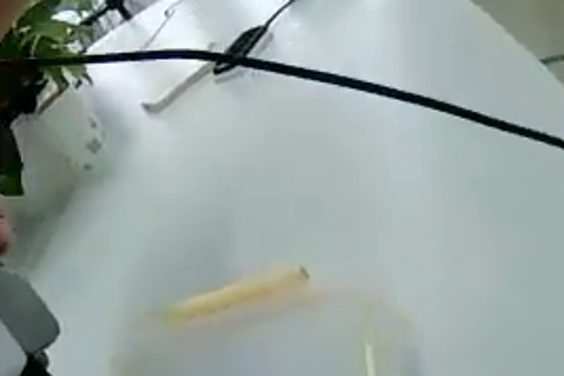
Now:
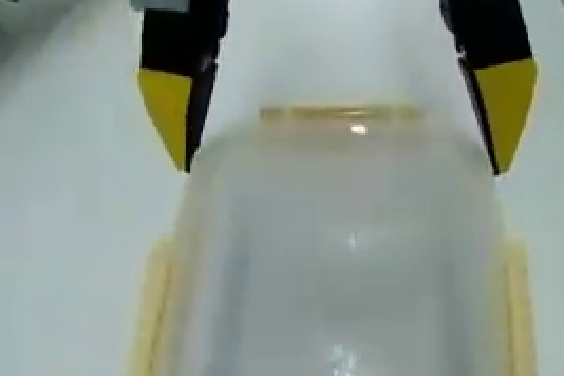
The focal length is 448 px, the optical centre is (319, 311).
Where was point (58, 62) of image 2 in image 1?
[69, 249]
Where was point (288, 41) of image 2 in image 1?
[251, 188]
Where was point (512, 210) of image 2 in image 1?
[482, 311]
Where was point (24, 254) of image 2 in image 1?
out of view
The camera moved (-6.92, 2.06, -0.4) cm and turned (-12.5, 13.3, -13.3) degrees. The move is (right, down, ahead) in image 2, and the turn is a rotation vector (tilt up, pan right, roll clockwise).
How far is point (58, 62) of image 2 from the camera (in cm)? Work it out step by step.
Match in image 1: (69, 249)
Lens distortion: too large to triangulate
Depth by eye ≈ 32.2 cm
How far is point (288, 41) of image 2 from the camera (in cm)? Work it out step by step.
Match in image 1: (251, 188)
Lens distortion: too large to triangulate
Depth by eye ≈ 28.8 cm
